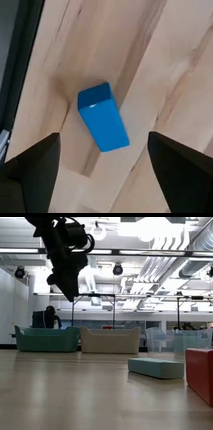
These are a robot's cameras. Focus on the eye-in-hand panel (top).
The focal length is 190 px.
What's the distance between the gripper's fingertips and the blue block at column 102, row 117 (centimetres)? approx. 5.6 cm
